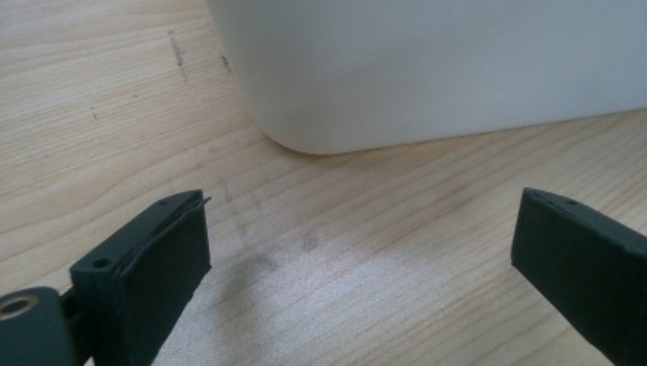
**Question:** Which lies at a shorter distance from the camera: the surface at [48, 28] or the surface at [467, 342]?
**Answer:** the surface at [467, 342]

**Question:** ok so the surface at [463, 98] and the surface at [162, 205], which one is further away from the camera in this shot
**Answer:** the surface at [463, 98]

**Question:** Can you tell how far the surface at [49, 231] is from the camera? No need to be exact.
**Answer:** 12 cm

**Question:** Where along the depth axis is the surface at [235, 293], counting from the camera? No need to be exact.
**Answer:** 11 cm

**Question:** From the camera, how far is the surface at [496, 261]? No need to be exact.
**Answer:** 11 cm

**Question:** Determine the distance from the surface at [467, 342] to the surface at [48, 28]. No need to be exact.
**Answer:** 25 cm

